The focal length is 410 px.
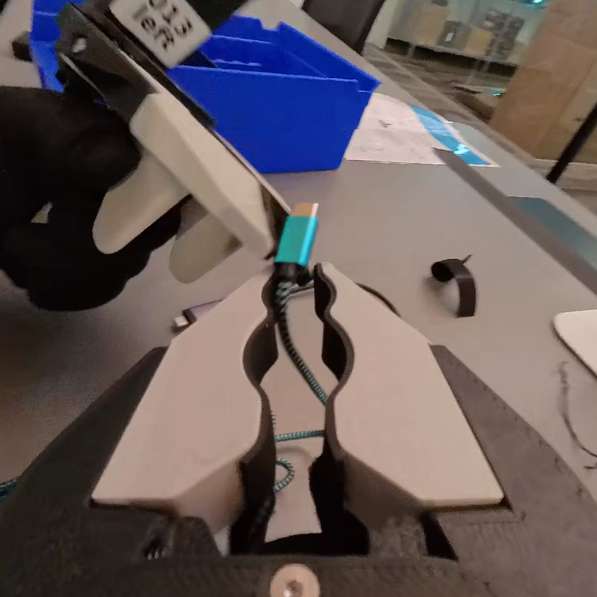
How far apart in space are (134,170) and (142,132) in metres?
0.023

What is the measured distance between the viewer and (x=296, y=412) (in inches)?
9.35

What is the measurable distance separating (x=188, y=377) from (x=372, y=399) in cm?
3.8

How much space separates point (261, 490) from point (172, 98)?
122 millimetres

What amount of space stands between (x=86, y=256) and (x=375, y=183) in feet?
1.254

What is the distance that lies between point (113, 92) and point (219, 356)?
106 millimetres

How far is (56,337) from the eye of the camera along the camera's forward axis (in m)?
0.238

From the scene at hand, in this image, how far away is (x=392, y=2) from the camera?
4.584 m

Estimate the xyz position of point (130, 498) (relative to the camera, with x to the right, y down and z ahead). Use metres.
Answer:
(-0.026, 0.031, 0.063)

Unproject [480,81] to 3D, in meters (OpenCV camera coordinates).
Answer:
(2.085, -2.491, 4.763)

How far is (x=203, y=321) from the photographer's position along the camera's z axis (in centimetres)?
10.2

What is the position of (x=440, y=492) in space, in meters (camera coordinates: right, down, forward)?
(0.022, 0.030, 0.064)

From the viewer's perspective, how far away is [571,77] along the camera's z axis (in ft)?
9.176

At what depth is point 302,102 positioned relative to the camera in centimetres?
39.5

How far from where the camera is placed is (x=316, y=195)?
0.439 metres

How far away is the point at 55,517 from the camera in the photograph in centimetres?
6.0

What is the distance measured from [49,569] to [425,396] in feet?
0.218

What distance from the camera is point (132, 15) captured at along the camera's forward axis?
199mm
